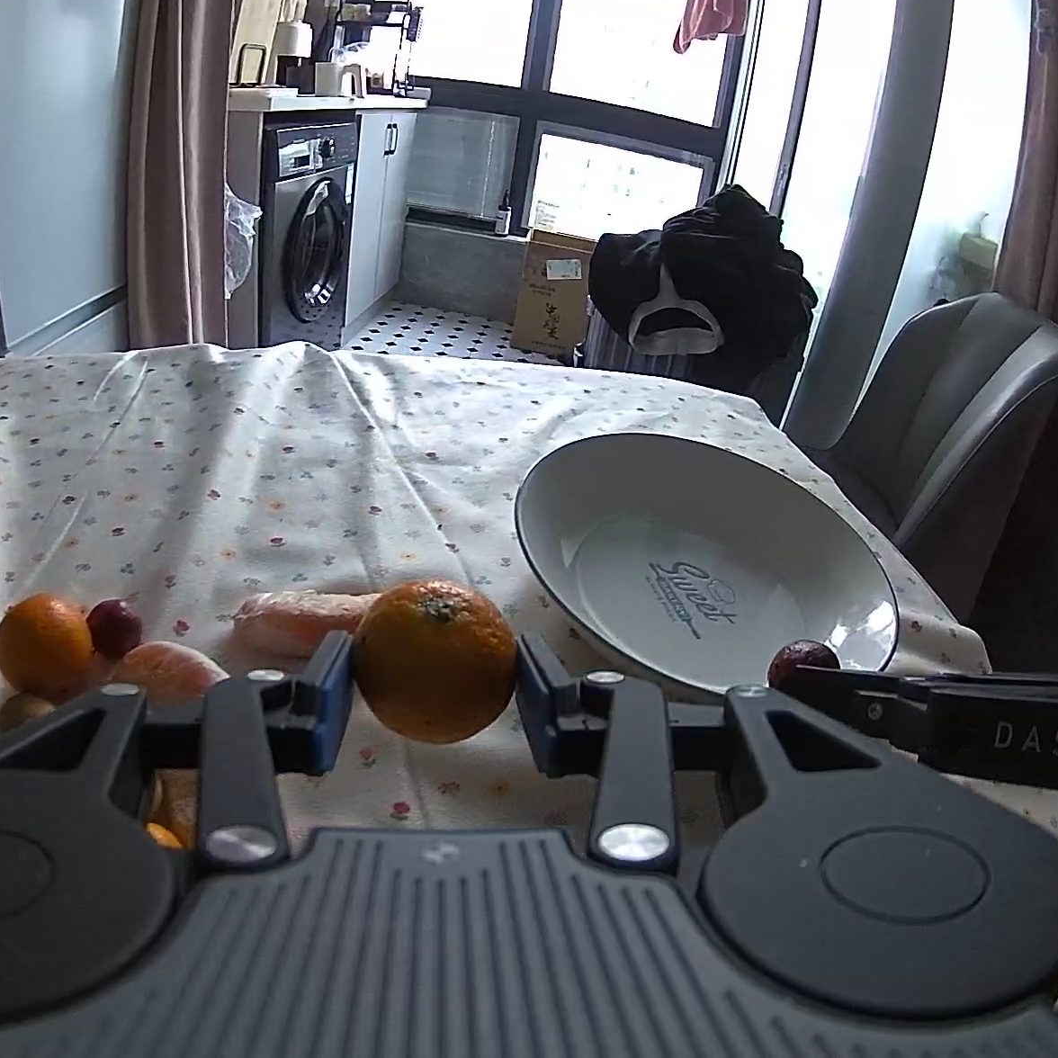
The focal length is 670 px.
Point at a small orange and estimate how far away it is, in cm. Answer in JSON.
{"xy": [433, 653], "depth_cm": 13.5}
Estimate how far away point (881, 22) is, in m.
0.885
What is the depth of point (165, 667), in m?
0.233
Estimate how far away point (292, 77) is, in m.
1.723
